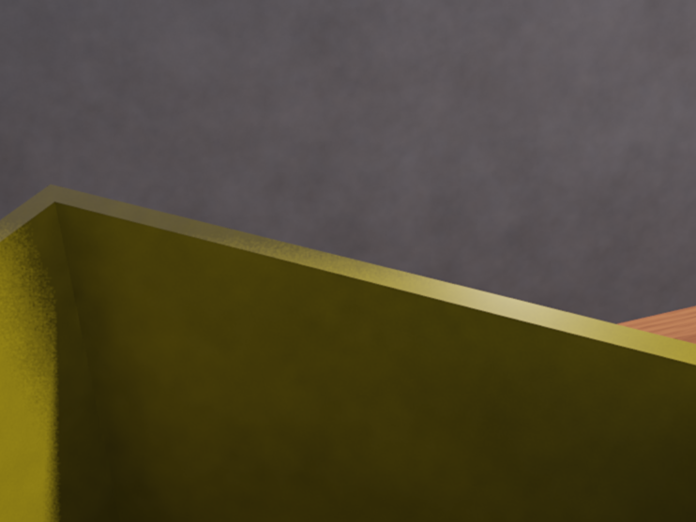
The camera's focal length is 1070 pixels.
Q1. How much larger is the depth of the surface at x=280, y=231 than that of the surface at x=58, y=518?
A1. 44.7 cm

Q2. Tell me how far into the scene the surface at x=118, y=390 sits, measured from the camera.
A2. 46.7 cm

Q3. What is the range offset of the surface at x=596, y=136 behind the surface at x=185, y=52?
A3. 16.2 cm

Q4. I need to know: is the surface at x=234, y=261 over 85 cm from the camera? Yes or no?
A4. no

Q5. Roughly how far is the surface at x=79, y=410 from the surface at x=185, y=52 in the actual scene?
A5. 40.6 cm

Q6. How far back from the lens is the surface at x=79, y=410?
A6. 46.9 cm

